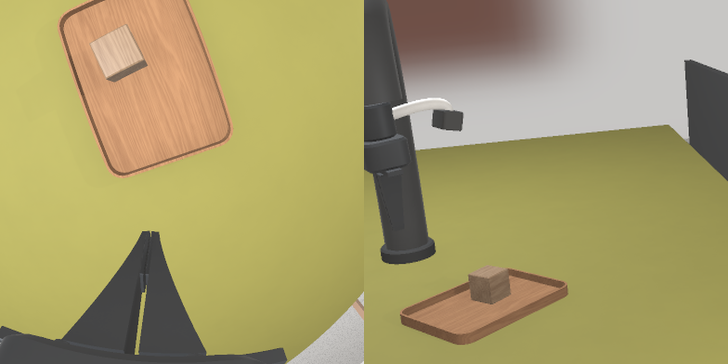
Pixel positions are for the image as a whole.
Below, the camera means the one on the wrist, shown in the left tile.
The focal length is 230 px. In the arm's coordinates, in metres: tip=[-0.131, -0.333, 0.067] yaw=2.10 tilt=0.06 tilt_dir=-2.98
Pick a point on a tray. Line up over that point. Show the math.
Tray: at (155, 95)
Where the gripper would land: (158, 169)
Error right in the picture ≈ -0.004 m
Error up in the picture ≈ 0.080 m
Picture right, in the arm's axes = (cos(yaw), sin(yaw)) = (cos(2.10), sin(2.10)) = (-0.505, 0.863)
Picture up, in the arm's axes = (-sin(yaw), cos(yaw)) = (-0.863, -0.505)
Move = error right × picture right + error up × picture up = -0.004 × (-0.505, 0.863) + 0.080 × (-0.863, -0.505) = (-0.067, -0.044) m
Target = tip + move = (-0.131, -0.333) + (-0.067, -0.044) = (-0.198, -0.377) m
Length of the move = √((-0.067)² + (-0.044)²) = 0.080 m
Lined up before the move (within 0.02 m)? 0.080 ≥ 0.02, so no
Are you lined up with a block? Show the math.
Block: at (118, 54)
Where the gripper would land: (158, 169)
Error right in the picture ≈ -0.035 m
Error up in the picture ≈ 0.117 m
Picture right, in the arm's axes = (cos(yaw), sin(yaw)) = (cos(2.10), sin(2.10)) = (-0.505, 0.863)
Picture up, in the arm's axes = (-sin(yaw), cos(yaw)) = (-0.863, -0.505)
Move = error right × picture right + error up × picture up = -0.035 × (-0.505, 0.863) + 0.117 × (-0.863, -0.505) = (-0.083, -0.089) m
Target = tip + move = (-0.131, -0.333) + (-0.083, -0.089) = (-0.214, -0.422) m
Length of the move = √((-0.083)² + (-0.089)²) = 0.122 m
Lined up (within 0.02 m)? 0.122 ≥ 0.02, so no
